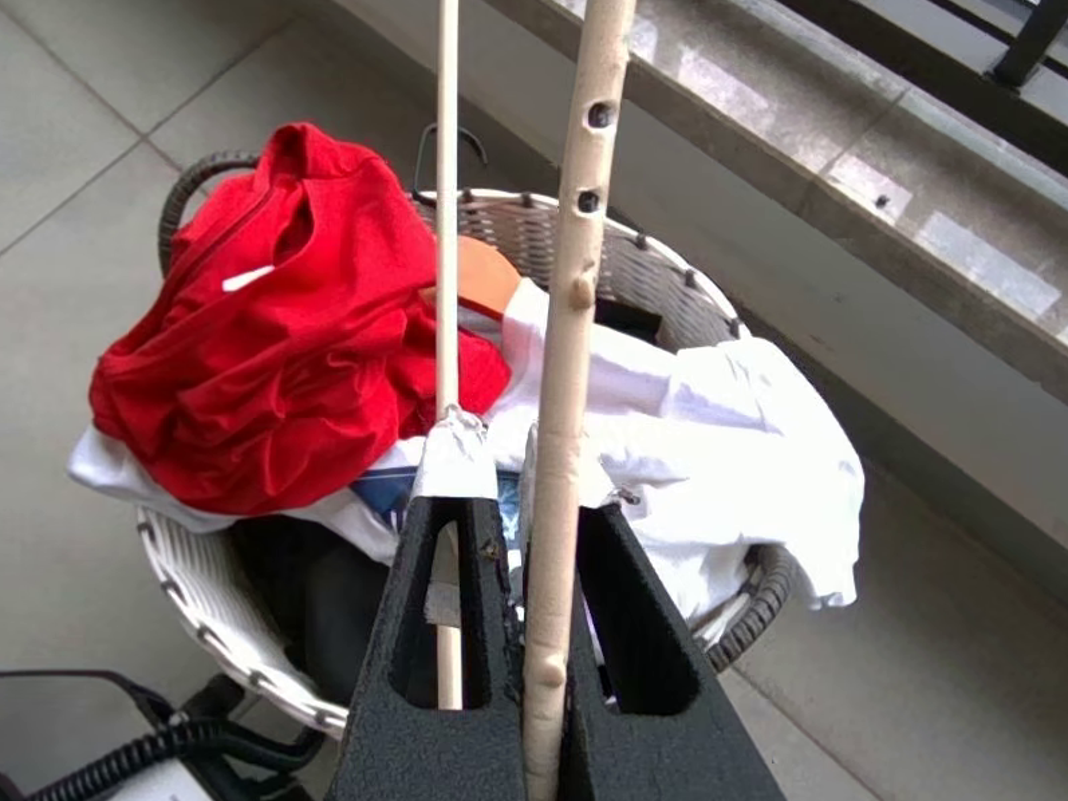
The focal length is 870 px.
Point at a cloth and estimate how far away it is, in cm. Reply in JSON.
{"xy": [264, 385], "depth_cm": 43.5}
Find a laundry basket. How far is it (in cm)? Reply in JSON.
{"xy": [651, 281], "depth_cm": 54.1}
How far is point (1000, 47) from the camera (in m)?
0.54
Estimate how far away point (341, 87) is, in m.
1.02
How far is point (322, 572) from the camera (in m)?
0.50
